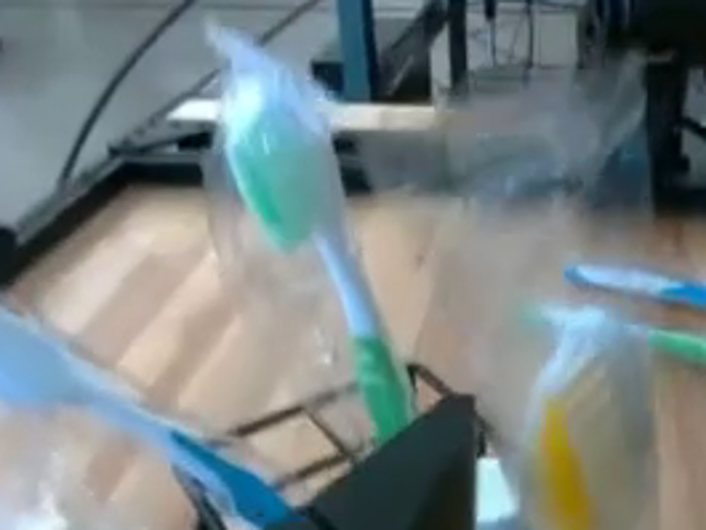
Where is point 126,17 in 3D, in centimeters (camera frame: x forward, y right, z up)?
(504.7, -117.9, 133.5)

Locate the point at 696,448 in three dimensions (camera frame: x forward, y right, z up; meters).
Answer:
(0.350, 0.148, -0.080)

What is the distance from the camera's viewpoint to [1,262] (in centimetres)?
54.9

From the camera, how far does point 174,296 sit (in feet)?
1.71

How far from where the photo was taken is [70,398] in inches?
7.57

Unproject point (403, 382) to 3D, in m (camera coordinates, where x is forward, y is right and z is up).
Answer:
(0.210, 0.013, -0.028)

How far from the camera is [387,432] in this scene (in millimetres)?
212

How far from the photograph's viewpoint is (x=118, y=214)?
2.079ft

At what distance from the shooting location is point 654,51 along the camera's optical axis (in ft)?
1.71

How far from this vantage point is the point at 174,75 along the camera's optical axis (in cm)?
400.0

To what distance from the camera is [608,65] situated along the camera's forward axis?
0.53 metres

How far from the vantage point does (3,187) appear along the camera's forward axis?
10.277ft

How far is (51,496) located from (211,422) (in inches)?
2.76
